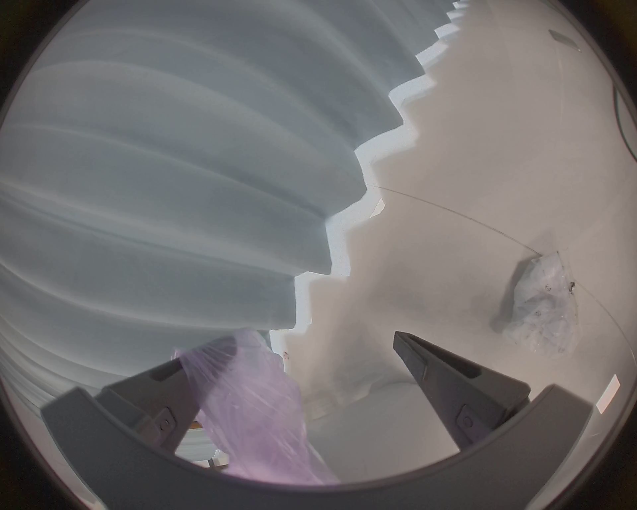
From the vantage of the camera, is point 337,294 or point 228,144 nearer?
point 228,144

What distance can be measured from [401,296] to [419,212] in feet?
0.482

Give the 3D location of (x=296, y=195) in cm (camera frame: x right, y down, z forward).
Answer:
(-4.2, -11.9, 32.9)

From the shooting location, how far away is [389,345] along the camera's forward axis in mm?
268

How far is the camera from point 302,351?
0.419 m

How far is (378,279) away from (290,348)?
0.335 metres

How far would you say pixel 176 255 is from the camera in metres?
0.291

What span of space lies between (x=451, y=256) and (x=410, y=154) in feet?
0.699

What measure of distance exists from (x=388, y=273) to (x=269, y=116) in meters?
0.307

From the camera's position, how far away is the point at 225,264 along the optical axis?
1.187 feet

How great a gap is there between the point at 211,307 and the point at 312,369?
282 millimetres

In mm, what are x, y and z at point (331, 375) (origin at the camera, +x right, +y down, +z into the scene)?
(33, 269, 337)

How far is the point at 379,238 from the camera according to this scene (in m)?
0.318

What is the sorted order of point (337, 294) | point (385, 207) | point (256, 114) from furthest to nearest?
point (337, 294)
point (385, 207)
point (256, 114)

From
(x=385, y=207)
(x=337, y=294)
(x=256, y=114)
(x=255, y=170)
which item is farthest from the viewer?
(x=337, y=294)

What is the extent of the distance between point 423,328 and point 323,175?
0.305 m

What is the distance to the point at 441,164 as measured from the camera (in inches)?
9.35

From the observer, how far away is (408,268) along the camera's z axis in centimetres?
26.6

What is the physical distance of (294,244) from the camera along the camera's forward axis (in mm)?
323

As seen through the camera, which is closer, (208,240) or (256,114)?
(256,114)

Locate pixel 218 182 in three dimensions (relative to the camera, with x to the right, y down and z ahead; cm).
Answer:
(-16.4, -12.2, 25.0)

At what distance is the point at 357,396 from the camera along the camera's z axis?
0.279 m

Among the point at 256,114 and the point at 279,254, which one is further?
the point at 279,254
